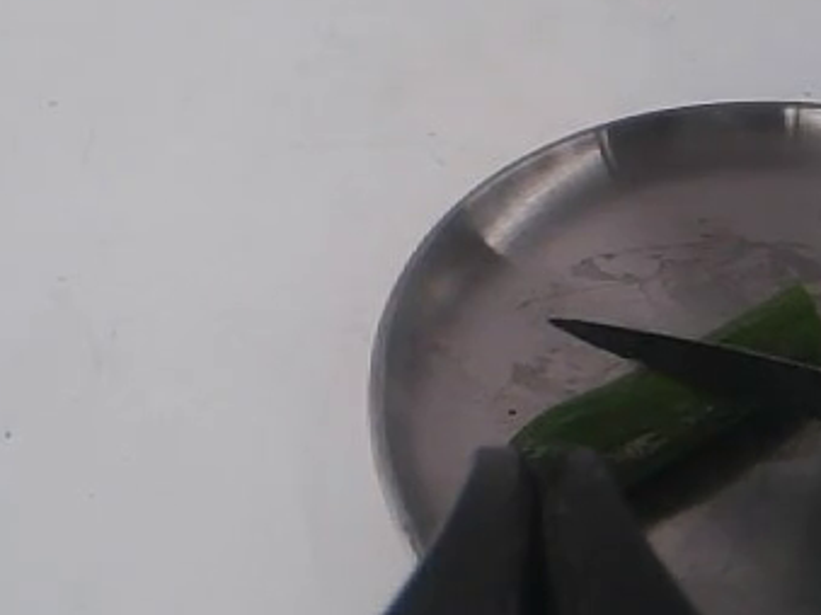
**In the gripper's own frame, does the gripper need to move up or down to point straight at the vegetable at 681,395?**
For pointing at the vegetable at 681,395, the required vertical shift in the end effector's frame is down.

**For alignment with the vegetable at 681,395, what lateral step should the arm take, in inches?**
Something like 1.6 inches right.

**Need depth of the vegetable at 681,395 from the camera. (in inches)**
The camera is 12.1 inches from the vegetable at 681,395.

